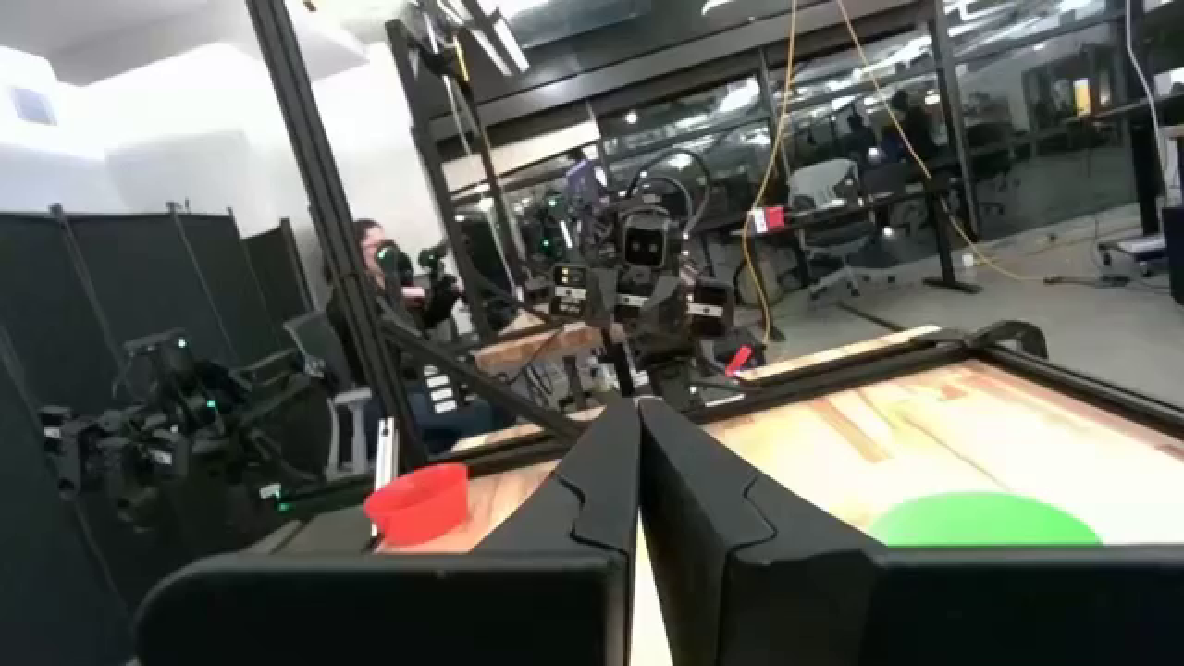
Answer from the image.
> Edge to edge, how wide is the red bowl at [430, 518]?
I'd put it at 10.3 centimeters.
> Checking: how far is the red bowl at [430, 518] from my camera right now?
It's 64.2 centimeters away.
